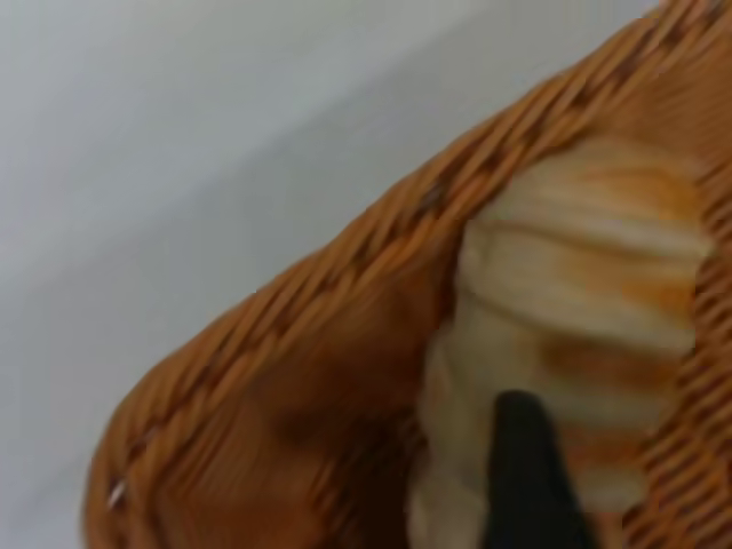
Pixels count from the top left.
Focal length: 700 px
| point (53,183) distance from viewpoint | 259 mm |
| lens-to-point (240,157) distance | 261 mm |
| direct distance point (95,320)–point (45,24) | 118 mm |
